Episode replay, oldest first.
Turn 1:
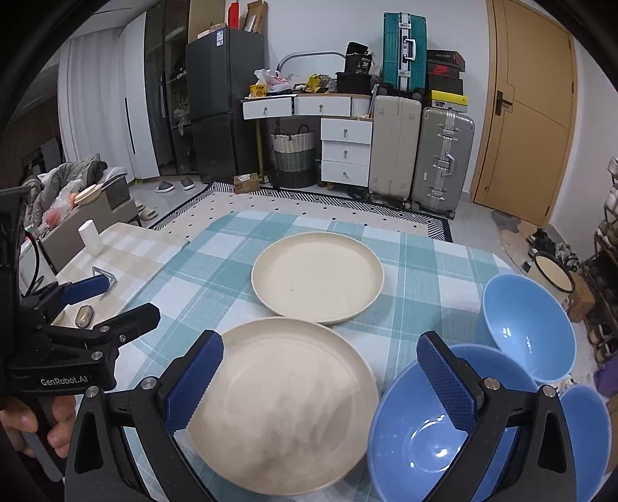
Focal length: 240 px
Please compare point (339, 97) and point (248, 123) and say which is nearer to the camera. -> Point (339, 97).
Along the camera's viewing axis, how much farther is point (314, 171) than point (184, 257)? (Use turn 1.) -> Approximately 1.61 meters.
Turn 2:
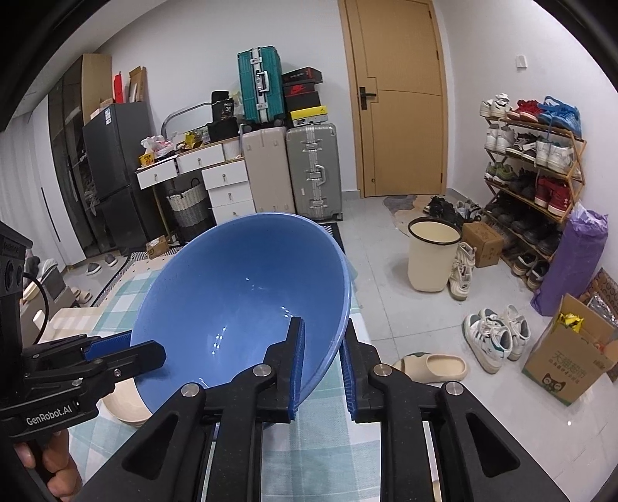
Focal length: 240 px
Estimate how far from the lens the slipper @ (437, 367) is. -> Approximately 0.80 meters.
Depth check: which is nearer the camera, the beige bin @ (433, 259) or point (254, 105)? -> The beige bin @ (433, 259).
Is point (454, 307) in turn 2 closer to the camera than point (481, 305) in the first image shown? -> No.
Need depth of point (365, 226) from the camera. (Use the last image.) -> Approximately 1.93 meters.
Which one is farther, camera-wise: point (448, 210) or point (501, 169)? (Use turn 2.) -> Point (448, 210).
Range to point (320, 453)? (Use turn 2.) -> Approximately 0.25 meters.
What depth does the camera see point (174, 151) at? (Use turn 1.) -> Approximately 2.29 meters.
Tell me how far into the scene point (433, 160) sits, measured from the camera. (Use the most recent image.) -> Approximately 2.32 meters.
